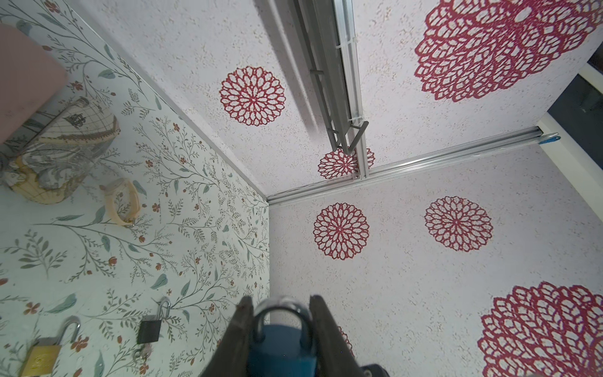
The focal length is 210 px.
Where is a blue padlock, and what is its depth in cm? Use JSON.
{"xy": [281, 346], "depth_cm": 6.5}
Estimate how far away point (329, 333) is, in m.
0.07
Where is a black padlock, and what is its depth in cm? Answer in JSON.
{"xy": [149, 329], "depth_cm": 33.5}
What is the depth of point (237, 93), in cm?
54.4
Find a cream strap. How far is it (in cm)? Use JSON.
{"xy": [122, 183], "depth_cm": 34.6}
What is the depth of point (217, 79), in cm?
51.2
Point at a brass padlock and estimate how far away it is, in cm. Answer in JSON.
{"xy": [42, 356], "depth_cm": 22.5}
